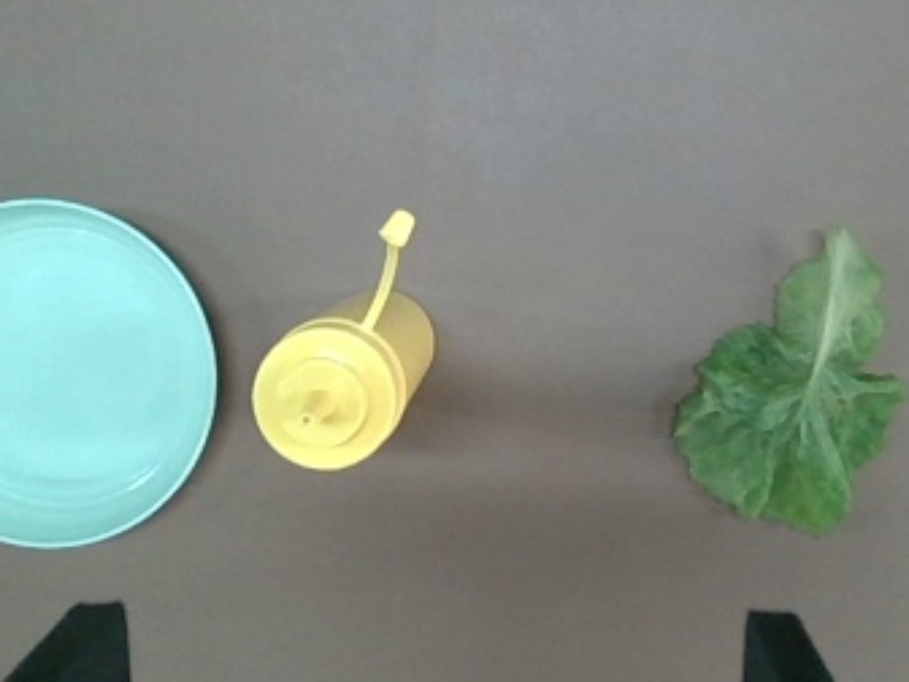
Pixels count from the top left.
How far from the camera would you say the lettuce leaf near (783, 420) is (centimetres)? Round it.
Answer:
about 59 cm
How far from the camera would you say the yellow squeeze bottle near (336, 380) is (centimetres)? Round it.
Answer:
about 43 cm
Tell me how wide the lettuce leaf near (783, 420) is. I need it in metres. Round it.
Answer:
about 0.13 m
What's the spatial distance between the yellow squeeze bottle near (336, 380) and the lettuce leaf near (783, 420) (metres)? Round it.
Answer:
about 0.28 m
